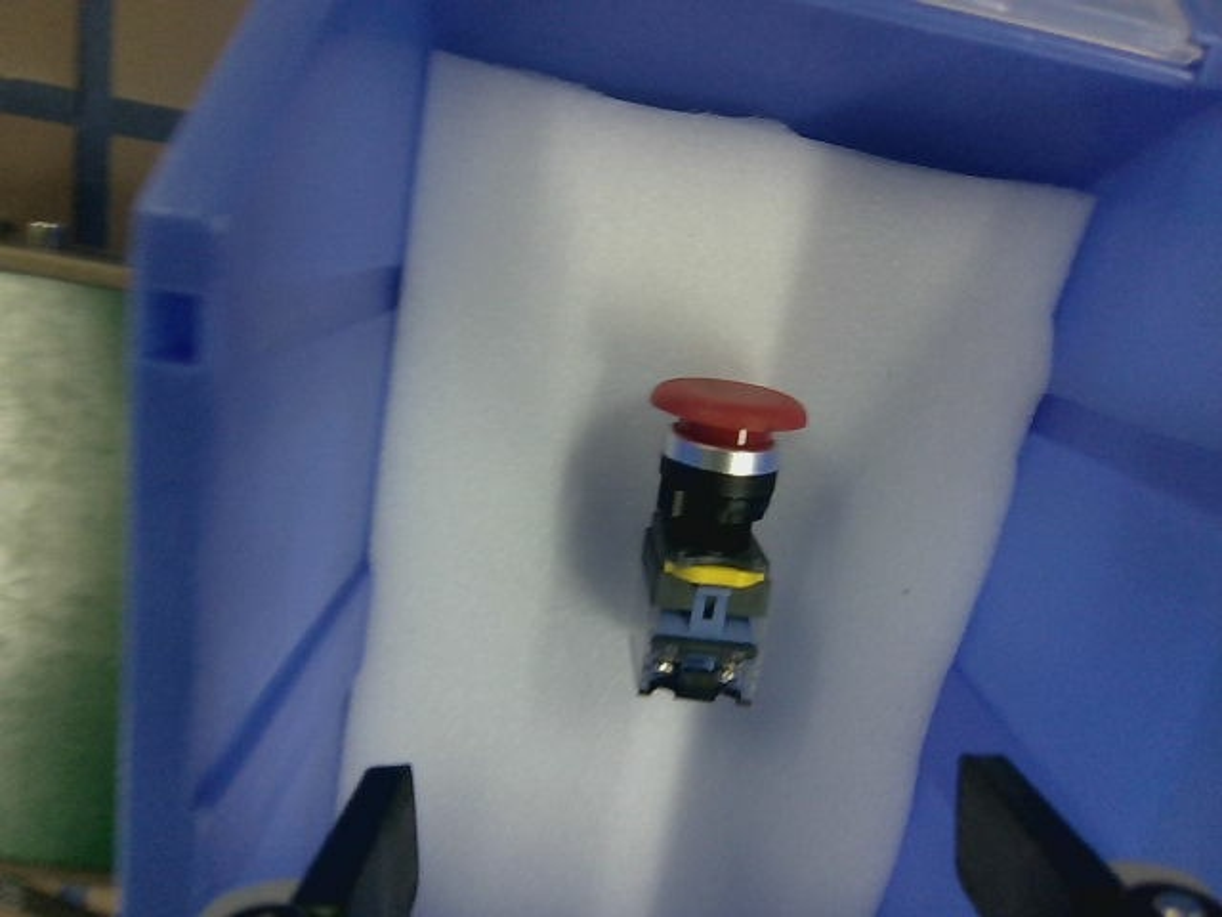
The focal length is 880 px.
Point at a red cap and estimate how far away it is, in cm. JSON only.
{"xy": [732, 415], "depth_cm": 21.5}
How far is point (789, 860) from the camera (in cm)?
29.4
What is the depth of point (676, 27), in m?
0.201
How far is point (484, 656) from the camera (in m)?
0.273
